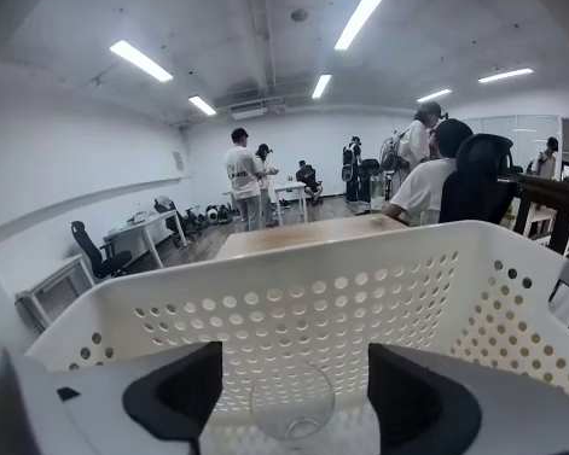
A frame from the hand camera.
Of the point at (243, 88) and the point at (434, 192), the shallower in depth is the point at (434, 192).
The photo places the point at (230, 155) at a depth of 221 centimetres.
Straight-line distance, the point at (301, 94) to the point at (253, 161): 370 centimetres.
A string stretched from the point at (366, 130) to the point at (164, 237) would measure 646 centimetres.
